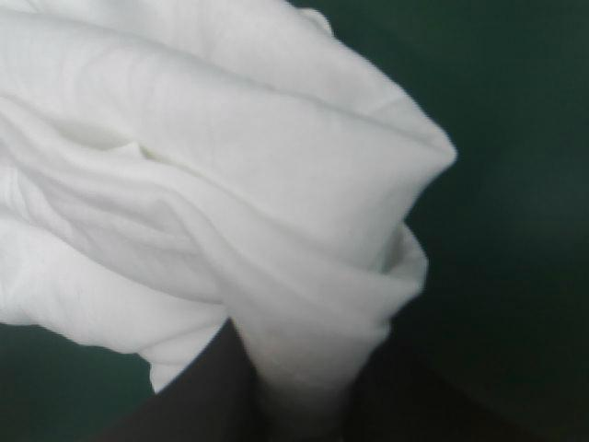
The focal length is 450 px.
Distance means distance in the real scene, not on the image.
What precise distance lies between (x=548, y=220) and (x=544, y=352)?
0.027m

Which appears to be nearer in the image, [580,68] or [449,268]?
[580,68]

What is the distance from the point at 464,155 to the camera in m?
0.098

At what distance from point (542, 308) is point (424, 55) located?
5.8cm

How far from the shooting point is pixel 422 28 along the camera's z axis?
0.100 m

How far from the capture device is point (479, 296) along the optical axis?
0.100m

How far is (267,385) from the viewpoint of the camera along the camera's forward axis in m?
0.085

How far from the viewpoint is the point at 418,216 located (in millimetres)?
107

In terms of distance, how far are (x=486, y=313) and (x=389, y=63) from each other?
60 millimetres

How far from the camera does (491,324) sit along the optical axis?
0.324ft

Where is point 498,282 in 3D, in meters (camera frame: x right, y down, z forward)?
(0.043, 0.017, 0.097)

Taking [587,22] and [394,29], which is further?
[394,29]

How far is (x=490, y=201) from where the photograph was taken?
96mm

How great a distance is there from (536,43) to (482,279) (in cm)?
4.8

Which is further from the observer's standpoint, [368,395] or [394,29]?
[394,29]

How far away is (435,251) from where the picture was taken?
4.13 inches

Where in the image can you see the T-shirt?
(231, 184)

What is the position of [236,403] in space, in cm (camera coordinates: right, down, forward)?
(-0.9, 3.2, 7.3)
